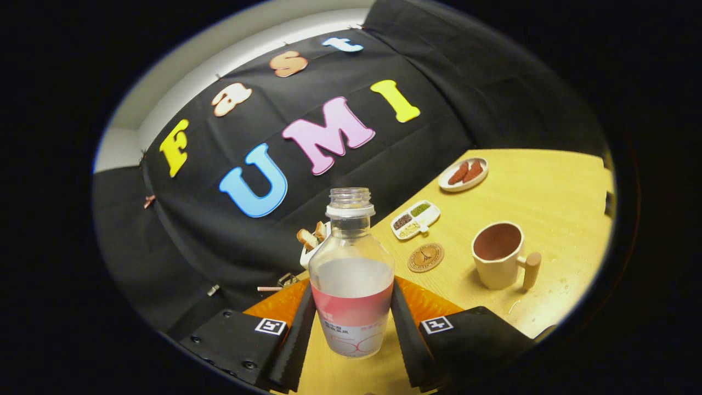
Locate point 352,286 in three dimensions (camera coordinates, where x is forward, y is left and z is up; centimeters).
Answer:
(9.8, 0.2, -5.6)

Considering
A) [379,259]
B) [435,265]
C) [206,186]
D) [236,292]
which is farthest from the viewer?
[236,292]

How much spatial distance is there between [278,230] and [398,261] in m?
0.543

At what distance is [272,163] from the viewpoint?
2.292ft

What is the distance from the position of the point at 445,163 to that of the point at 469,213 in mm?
538

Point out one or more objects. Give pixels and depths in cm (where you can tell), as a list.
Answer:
- cup [499, 254]: 23.3 cm
- uncapped bottle [352, 274]: 10.0 cm
- coaster [425, 258]: 39.0 cm
- desk [554, 181]

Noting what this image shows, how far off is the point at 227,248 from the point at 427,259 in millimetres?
853

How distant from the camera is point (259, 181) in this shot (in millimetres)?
696

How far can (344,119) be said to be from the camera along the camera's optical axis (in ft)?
2.412

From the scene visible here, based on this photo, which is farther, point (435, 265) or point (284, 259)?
point (284, 259)

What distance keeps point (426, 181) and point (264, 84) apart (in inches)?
40.86

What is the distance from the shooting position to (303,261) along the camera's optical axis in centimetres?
43.3

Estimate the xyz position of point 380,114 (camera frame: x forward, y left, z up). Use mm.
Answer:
(765, -118, 499)

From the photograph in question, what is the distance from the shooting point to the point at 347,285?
9.8 centimetres

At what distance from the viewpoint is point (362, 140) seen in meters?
0.761

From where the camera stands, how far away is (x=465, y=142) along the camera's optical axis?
892 mm

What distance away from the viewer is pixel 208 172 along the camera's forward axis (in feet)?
2.084

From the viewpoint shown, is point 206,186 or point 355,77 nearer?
point 206,186
